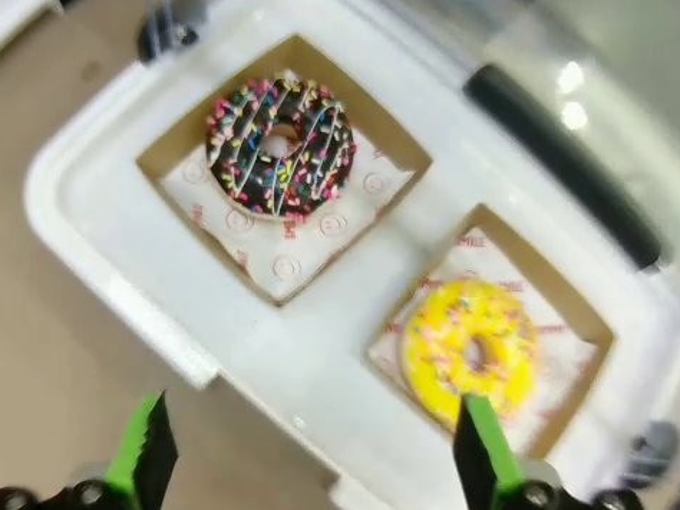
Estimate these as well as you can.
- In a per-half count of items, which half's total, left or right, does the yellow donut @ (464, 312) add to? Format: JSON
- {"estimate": "right"}
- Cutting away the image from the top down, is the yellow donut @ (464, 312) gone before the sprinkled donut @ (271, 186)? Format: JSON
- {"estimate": "no"}
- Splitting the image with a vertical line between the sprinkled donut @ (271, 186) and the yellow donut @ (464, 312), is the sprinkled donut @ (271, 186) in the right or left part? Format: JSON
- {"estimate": "left"}
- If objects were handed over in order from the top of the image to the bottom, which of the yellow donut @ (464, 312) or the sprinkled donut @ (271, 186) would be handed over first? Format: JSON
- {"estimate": "the sprinkled donut"}
